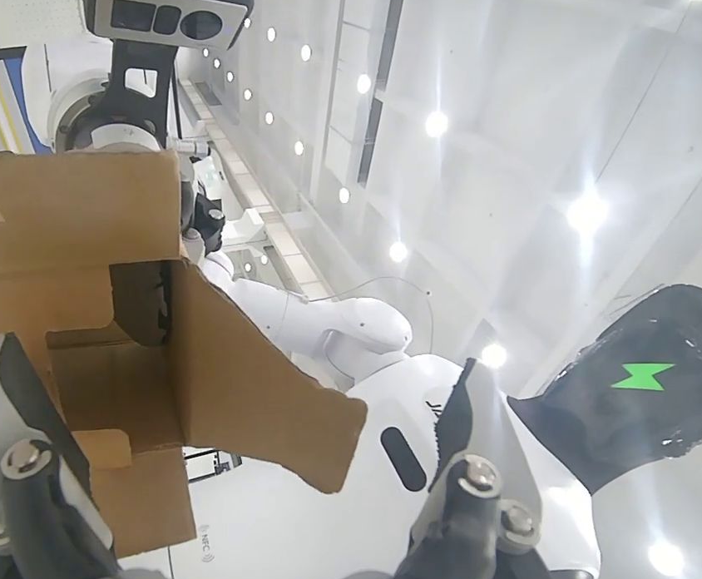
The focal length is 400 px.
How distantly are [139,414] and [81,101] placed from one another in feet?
0.639

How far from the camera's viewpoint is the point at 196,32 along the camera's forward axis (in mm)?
176

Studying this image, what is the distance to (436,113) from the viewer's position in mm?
4740

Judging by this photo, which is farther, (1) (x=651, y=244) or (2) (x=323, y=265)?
(2) (x=323, y=265)

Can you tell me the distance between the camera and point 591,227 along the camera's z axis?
13.338 ft

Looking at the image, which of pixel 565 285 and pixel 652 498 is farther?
pixel 565 285

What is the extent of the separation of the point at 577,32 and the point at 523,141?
884 mm

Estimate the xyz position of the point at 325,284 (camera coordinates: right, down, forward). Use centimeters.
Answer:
(-39.2, -8.4, 632.7)

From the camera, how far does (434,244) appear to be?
16.840ft

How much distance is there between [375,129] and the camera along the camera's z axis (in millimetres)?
5475

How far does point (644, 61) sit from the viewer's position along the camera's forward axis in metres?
3.564

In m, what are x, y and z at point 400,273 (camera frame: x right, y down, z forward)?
(0.627, -0.200, 5.540)

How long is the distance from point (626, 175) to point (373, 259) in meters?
2.939

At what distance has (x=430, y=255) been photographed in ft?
16.745

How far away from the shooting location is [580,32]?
145.03 inches

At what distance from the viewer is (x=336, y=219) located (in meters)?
6.356

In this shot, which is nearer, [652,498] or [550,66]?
[652,498]

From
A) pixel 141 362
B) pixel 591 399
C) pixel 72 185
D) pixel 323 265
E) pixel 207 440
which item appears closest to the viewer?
pixel 72 185

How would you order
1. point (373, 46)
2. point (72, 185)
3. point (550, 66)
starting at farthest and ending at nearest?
point (373, 46) > point (550, 66) > point (72, 185)

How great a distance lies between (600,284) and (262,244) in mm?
4537

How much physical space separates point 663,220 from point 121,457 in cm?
446.7

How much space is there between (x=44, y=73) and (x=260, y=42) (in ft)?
24.904

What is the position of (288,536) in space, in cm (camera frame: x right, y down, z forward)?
(-5.7, 24.4, 36.4)
